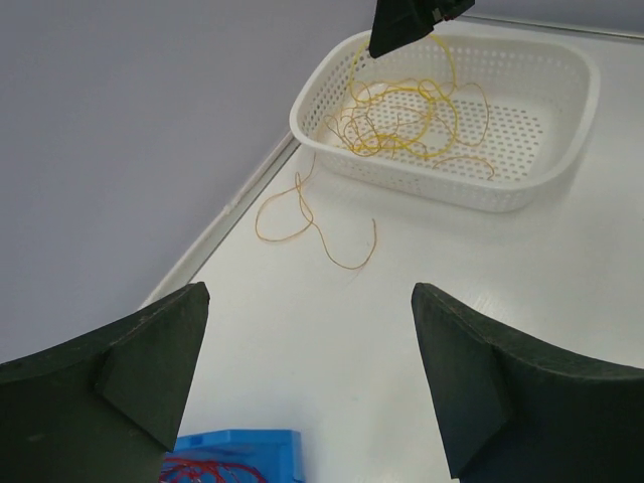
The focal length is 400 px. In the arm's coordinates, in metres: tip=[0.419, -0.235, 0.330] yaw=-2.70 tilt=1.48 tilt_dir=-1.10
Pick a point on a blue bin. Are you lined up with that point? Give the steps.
Blue bin: at (272, 452)
Spot straight below the gripper: (404, 425)
Gap right in the picture ≈ -0.127 m
Gap up in the picture ≈ -0.024 m
Picture right, in the arm's axes = (cos(yaw), sin(yaw)) = (cos(-2.70), sin(-2.70)) = (-0.904, -0.427)
Picture up, in the arm's axes = (-sin(yaw), cos(yaw)) = (0.427, -0.904)
Move = gap right × picture right + gap up × picture up = -0.127 × (-0.904, -0.427) + (-0.024) × (0.427, -0.904) = (0.105, 0.076) m
New position = tip + move = (0.419, -0.235) + (0.105, 0.076) = (0.524, -0.159) m
Length of the move = √(0.105² + 0.076²) = 0.130 m
Lined up (within 0.02 m)? 0.130 ≥ 0.02, so no
